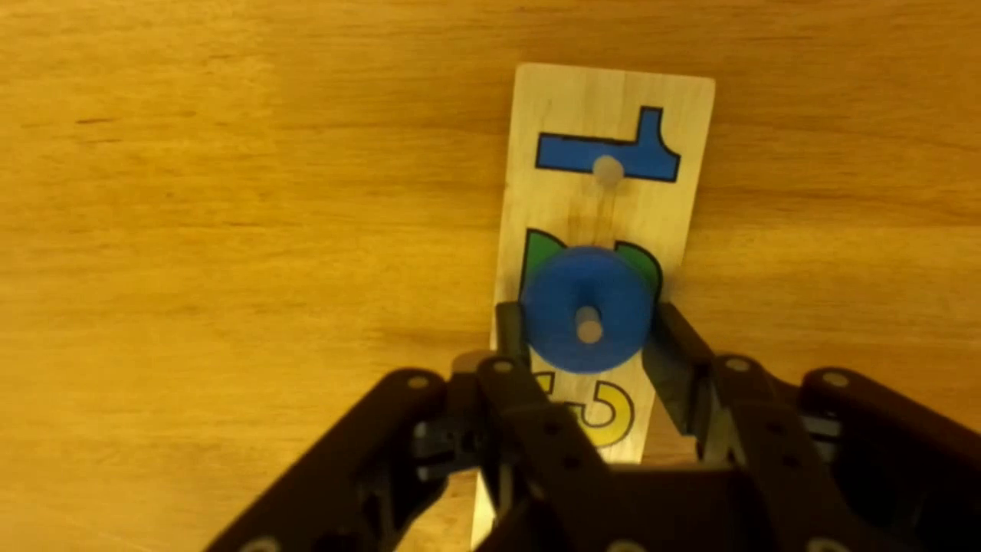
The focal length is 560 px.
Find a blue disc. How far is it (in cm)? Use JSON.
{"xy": [584, 278], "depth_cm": 15.9}
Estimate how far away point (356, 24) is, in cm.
16.2
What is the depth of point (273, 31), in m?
0.165
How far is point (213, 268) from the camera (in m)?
0.191
